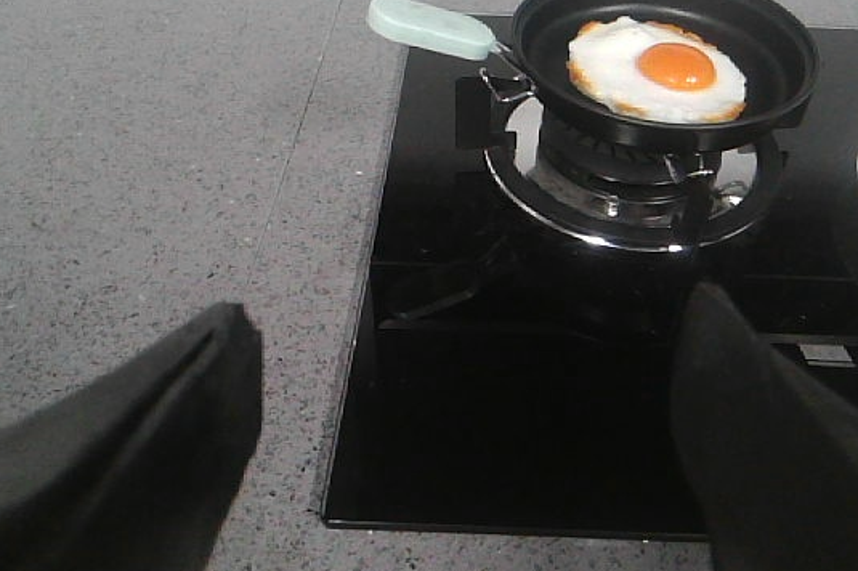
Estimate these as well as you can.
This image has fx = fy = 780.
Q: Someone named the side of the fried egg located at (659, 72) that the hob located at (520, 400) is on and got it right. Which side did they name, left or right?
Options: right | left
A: left
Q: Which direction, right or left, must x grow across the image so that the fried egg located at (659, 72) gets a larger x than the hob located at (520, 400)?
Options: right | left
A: right
